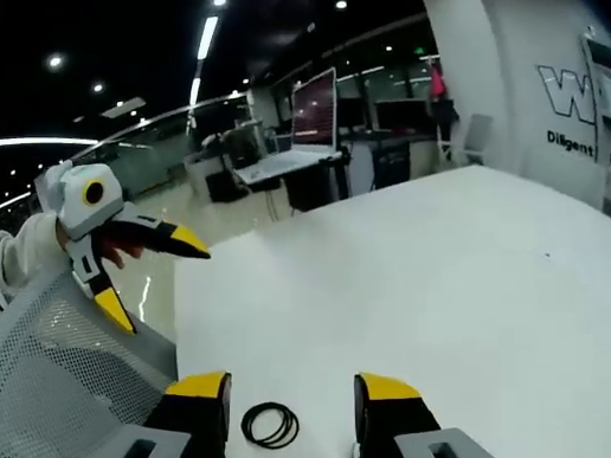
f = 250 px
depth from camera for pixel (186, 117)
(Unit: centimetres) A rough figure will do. About 432 cm.
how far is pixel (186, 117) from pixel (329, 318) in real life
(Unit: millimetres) They're about 5284 mm apart.
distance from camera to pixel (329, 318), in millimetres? About 283 mm.
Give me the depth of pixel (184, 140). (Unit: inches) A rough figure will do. I'd estimate 174 in.
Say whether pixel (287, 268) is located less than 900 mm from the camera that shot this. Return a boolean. True
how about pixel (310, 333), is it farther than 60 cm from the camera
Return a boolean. False
